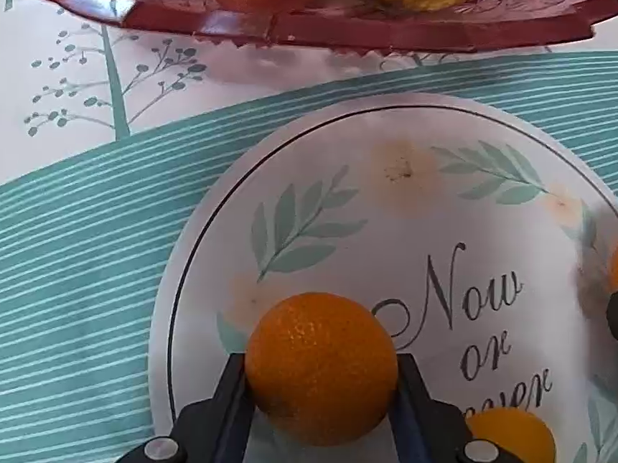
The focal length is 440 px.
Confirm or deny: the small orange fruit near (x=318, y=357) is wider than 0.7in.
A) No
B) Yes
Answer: B) Yes
